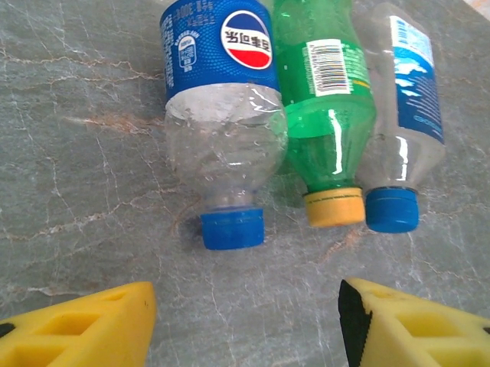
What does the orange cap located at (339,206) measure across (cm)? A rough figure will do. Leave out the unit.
2
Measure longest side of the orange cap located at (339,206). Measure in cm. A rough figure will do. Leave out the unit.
3
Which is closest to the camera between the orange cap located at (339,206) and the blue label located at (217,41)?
blue label
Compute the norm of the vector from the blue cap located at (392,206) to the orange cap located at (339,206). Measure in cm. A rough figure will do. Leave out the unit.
5
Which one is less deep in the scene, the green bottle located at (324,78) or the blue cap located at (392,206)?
green bottle
